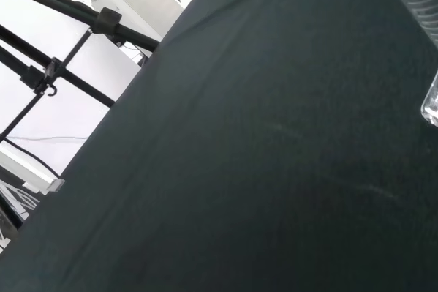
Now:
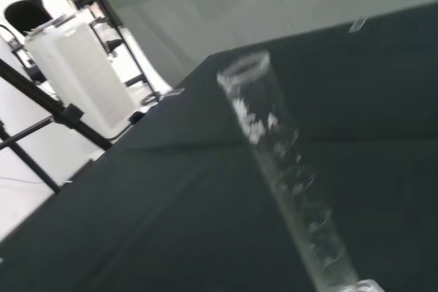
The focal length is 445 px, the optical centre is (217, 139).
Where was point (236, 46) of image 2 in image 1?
out of view
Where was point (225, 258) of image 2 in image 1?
[286, 91]
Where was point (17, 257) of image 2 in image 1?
[77, 173]
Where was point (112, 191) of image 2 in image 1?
[160, 81]
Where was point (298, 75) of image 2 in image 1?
out of view
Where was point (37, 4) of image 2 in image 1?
out of view
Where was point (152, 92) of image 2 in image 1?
hidden
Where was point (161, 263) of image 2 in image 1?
[210, 126]
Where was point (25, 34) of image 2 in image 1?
out of view
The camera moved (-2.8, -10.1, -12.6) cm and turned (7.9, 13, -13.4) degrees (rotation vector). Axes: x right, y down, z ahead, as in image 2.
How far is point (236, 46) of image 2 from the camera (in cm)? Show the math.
Match in image 1: out of view, so can't triangulate
Depth by eye: about 97.6 cm
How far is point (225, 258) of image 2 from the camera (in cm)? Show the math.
Match in image 1: (286, 91)
Lens distortion: small
Corrected for the turn = (286, 91) rotated by (-7.9, -13, 13.4) degrees = (187, 158)
Shift in y = 158 - 258 = -100 px
Pixels from centre = 158 - 139 = 19 px
Depth = (focal length * move down - pixels from centre * move ahead) / shift = (445 * (-10.1) - 19 * (-12.6)) / (-100) = (-4494.5 - (-239.4)) / (-100) = -4255.1 / (-100) = 42.6 cm
